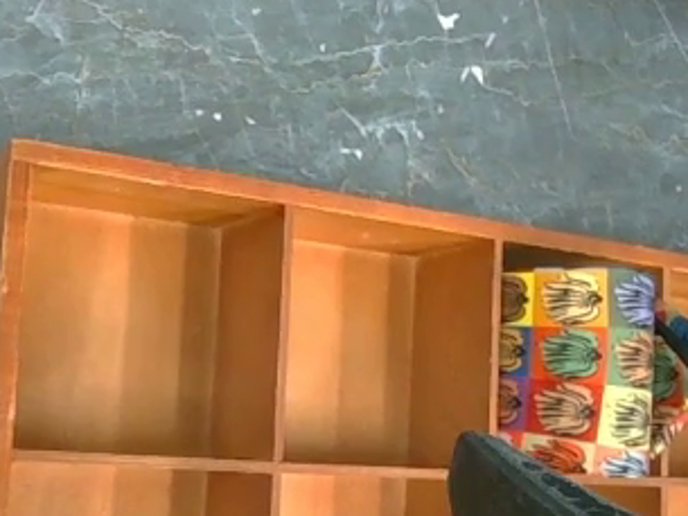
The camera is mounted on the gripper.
distant one of the surface at (296, 212), the surface at (614, 255) = the surface at (614, 255)
distance from camera to the surface at (459, 291) = 14.4 inches
the surface at (269, 510) distance to camera = 11.5 inches
distance between the surface at (614, 255) and the surface at (269, 510) = 6.7 inches
foreground pick, the surface at (64, 406) vs the surface at (310, 514) = the surface at (64, 406)
the surface at (447, 179) depth = 16.1 inches
